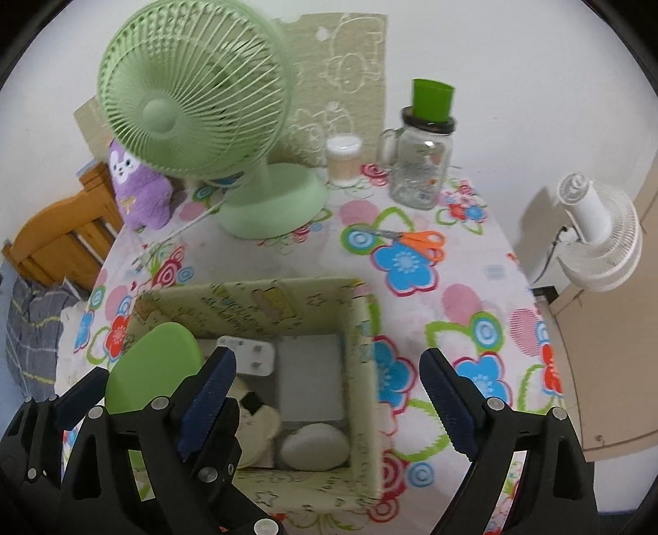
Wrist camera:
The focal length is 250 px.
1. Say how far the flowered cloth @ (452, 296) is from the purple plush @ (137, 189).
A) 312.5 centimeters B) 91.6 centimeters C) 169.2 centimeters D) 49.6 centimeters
D
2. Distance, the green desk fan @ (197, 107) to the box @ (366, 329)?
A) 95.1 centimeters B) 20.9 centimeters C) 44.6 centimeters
B
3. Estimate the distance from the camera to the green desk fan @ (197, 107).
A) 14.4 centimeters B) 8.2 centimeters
A
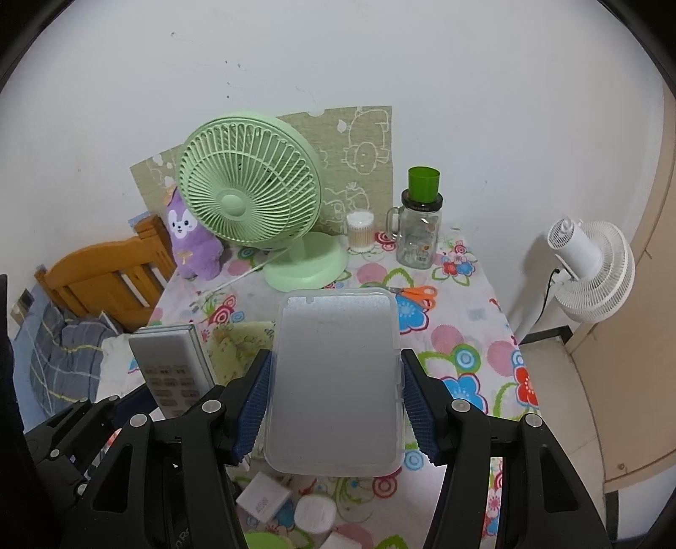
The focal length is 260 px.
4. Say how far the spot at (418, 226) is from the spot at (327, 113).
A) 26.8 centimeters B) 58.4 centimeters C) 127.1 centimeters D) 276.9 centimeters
A
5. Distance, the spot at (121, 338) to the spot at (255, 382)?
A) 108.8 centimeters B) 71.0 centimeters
B
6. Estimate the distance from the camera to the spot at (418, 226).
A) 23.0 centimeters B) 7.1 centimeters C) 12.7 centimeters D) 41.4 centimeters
D
